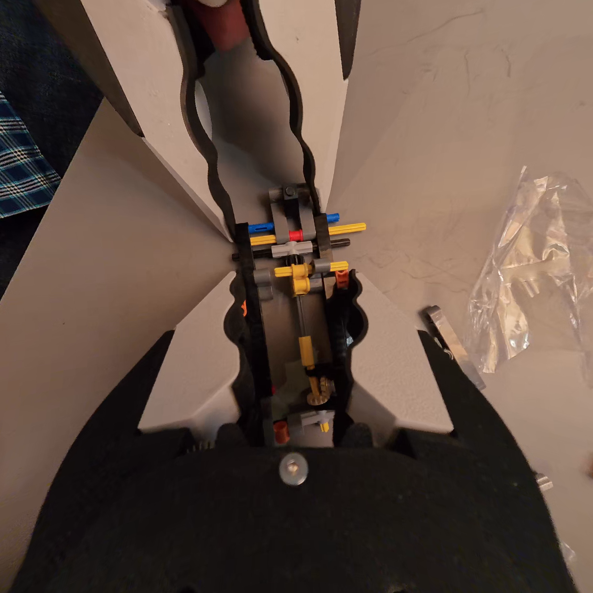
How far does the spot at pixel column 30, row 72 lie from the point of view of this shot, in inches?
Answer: 7.5
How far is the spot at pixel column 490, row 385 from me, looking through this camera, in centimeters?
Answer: 15.0
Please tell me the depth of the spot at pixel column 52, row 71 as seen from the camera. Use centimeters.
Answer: 19.6
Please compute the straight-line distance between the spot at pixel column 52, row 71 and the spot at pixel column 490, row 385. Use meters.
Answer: 0.388
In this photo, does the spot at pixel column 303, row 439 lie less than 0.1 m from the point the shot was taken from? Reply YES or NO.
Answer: NO.
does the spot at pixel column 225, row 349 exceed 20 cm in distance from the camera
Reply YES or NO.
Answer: NO.
